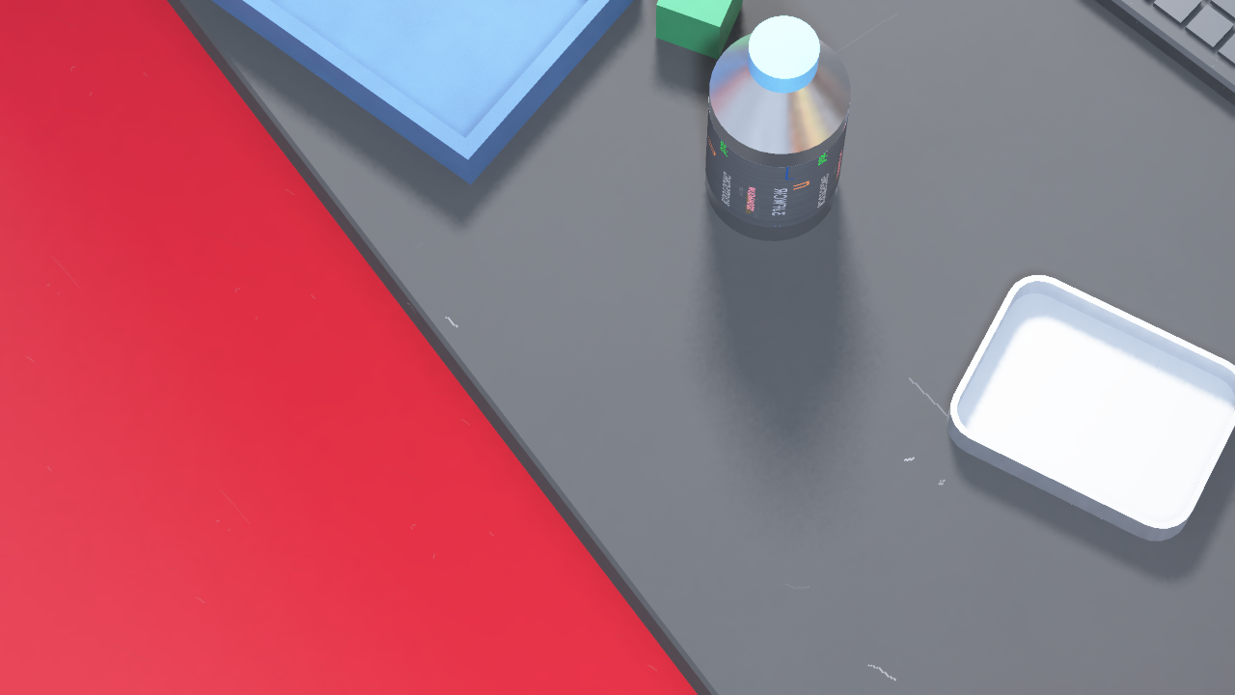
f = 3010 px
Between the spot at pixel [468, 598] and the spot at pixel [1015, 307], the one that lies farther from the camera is the spot at pixel [468, 598].
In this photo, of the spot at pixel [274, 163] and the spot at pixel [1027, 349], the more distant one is the spot at pixel [274, 163].
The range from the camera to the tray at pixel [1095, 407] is 1.34 m.
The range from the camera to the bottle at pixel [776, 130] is 1.28 m.
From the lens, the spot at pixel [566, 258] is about 1.37 m away.
